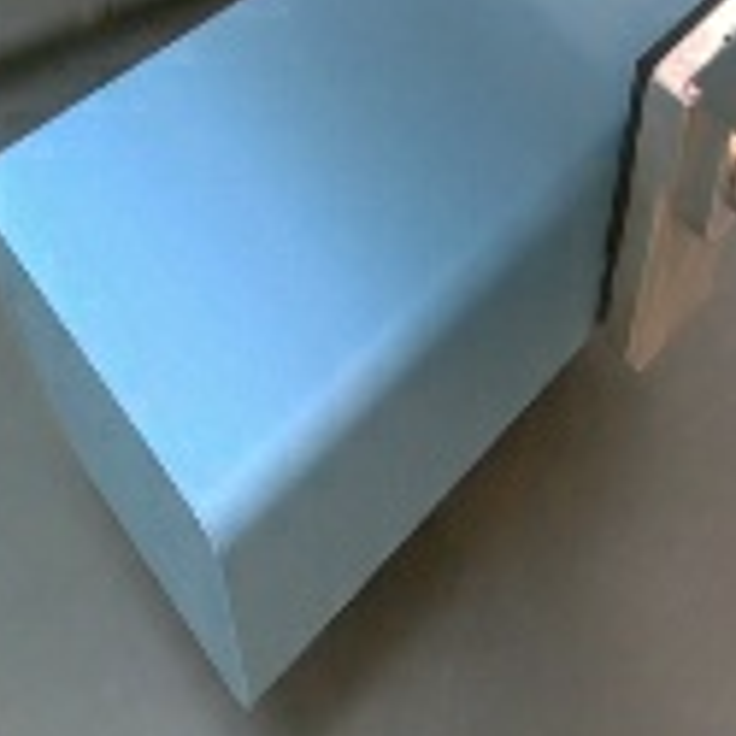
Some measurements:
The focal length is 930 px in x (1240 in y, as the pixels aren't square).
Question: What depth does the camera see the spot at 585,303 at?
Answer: approx. 14.4 centimetres

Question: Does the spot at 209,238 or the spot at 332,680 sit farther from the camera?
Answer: the spot at 332,680

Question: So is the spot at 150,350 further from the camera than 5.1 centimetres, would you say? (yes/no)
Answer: yes

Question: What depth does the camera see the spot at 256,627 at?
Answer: approx. 11.3 centimetres

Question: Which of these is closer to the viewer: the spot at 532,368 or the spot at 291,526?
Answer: the spot at 291,526

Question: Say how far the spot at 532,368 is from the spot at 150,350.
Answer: approx. 5.9 centimetres

